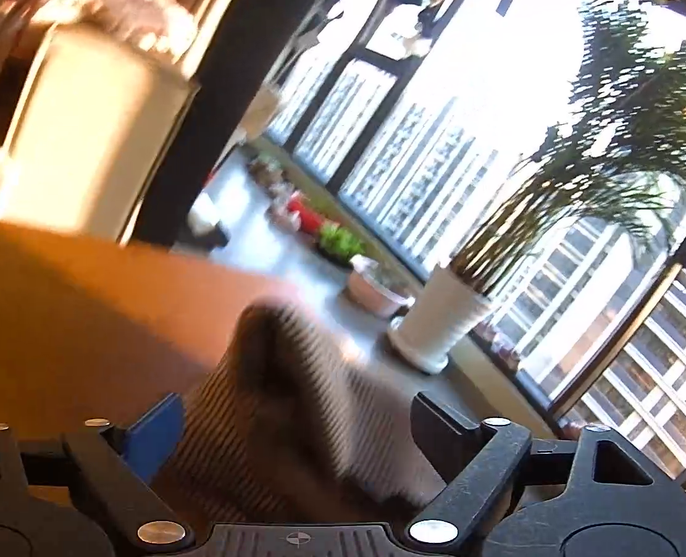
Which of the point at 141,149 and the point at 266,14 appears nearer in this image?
the point at 141,149

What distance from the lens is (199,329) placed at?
359mm

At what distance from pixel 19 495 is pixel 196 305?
1.090 ft

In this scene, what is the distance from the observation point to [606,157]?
1670 millimetres

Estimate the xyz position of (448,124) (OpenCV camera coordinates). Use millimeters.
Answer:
(648, -923, 2630)

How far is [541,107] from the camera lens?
2187 mm

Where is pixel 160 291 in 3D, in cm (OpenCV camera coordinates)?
(-15.3, 1.1, 36.8)

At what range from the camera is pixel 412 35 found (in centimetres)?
270.4

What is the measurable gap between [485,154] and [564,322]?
3.389 feet

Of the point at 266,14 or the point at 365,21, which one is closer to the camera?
the point at 266,14

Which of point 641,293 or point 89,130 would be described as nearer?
point 89,130

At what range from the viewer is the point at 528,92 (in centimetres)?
224.2

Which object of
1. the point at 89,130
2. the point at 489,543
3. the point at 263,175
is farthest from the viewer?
the point at 263,175

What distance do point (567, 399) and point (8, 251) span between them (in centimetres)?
211.5

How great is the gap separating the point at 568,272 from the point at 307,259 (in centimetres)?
129.9

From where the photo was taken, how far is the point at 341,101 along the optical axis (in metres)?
3.271

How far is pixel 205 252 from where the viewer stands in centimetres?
171.1

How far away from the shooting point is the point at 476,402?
6.381 feet

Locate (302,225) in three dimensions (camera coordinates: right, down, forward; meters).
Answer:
(-0.232, -0.307, 2.638)

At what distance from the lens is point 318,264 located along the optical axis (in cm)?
236.4

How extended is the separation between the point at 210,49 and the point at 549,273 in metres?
1.768

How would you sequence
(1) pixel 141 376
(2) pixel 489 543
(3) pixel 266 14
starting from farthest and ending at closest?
1. (3) pixel 266 14
2. (1) pixel 141 376
3. (2) pixel 489 543

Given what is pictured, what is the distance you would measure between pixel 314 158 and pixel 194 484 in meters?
3.349
